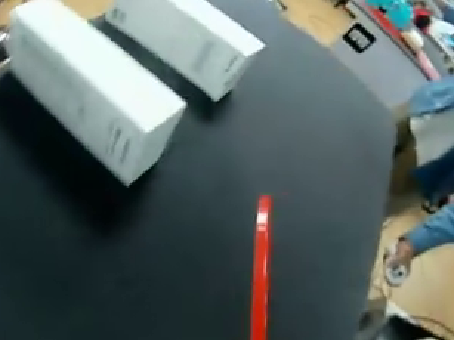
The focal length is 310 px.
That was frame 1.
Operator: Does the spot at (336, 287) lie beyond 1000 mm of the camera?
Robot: no
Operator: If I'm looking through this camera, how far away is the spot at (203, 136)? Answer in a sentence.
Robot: Seen from the camera, the spot at (203, 136) lies at a depth of 471 mm.
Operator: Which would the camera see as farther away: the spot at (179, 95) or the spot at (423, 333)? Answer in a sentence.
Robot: Of the spot at (179, 95) and the spot at (423, 333), the more distant from the viewpoint is the spot at (423, 333).
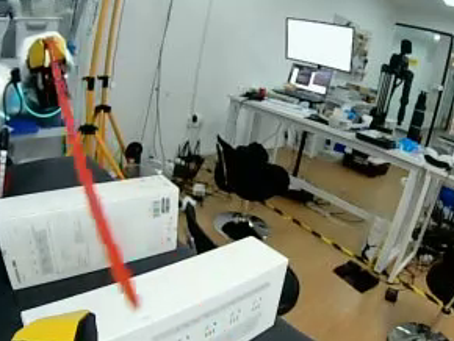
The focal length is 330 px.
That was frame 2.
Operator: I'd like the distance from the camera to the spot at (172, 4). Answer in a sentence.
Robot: The depth of the spot at (172, 4) is 2528 mm.
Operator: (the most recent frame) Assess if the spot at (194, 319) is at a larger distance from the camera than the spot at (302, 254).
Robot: no
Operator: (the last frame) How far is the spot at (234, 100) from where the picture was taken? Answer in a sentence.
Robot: The spot at (234, 100) is at a depth of 2504 mm.
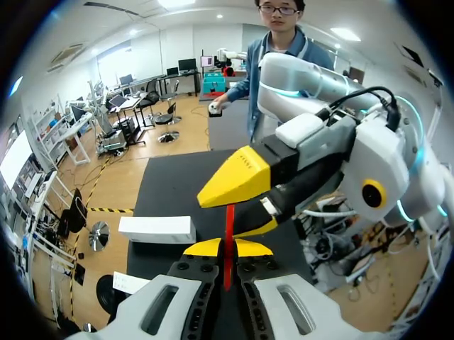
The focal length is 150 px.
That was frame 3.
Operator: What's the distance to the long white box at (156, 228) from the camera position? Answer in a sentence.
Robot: From where the picture was taken, the long white box at (156, 228) is about 425 mm away.
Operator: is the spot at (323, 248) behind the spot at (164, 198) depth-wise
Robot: yes
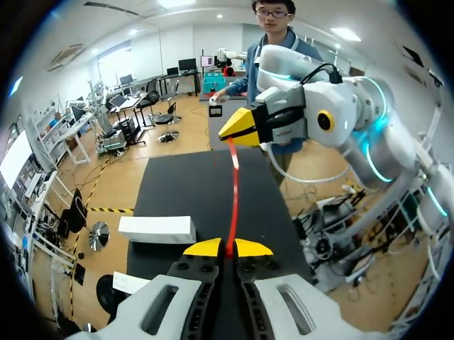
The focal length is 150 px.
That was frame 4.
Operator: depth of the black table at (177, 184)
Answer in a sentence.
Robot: Along the camera's viewing axis, the black table at (177, 184) is 700 mm out.
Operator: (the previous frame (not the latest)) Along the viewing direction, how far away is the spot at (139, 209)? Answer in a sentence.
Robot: The camera is separated from the spot at (139, 209) by 582 mm.
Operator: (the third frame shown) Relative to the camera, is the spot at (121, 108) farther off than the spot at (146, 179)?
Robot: yes
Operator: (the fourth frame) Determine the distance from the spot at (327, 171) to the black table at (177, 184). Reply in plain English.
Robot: Straight-line distance, the spot at (327, 171) to the black table at (177, 184): 2115 mm.
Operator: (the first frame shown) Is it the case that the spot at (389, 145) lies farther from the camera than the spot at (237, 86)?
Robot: yes
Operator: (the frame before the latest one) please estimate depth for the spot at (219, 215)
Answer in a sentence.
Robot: From where the picture was taken, the spot at (219, 215) is about 594 mm away.
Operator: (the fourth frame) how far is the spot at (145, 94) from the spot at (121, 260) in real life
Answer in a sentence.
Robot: As the crow flies, the spot at (121, 260) to the spot at (145, 94) is 2574 mm.
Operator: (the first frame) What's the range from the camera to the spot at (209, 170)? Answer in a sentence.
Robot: Along the camera's viewing axis, the spot at (209, 170) is 444 mm out.
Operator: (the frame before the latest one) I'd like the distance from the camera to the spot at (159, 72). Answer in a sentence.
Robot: The spot at (159, 72) has a depth from the camera of 3728 mm.
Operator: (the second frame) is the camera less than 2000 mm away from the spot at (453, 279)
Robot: yes
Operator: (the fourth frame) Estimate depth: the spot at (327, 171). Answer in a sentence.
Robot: The distance between the lens and the spot at (327, 171) is 1932 mm.
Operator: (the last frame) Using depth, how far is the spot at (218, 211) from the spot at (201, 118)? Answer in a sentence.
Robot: The spot at (218, 211) and the spot at (201, 118) sit about 2767 mm from each other.
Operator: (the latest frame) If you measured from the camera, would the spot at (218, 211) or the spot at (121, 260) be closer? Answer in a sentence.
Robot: Between the spot at (121, 260) and the spot at (218, 211), the nearer to the camera turns out to be the spot at (218, 211).
